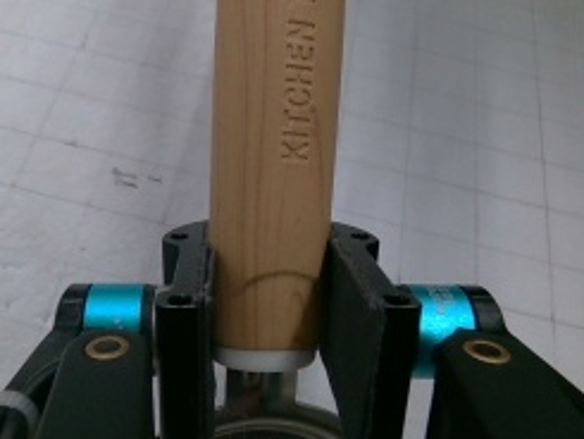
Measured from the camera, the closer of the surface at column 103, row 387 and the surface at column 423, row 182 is the surface at column 103, row 387.
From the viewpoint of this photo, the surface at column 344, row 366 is 8 cm away.
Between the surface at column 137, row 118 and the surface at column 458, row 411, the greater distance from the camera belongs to the surface at column 137, row 118.
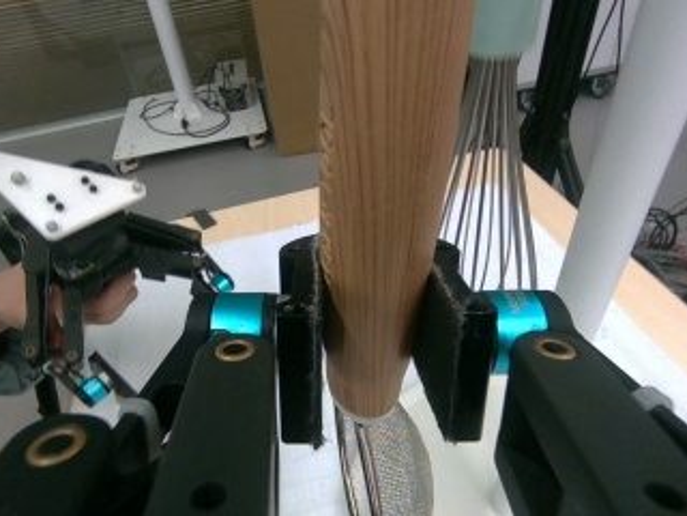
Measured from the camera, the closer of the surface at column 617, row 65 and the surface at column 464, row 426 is the surface at column 464, row 426.
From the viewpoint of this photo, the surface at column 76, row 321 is 28 cm away.
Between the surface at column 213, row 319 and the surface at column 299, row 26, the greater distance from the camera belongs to the surface at column 299, row 26.
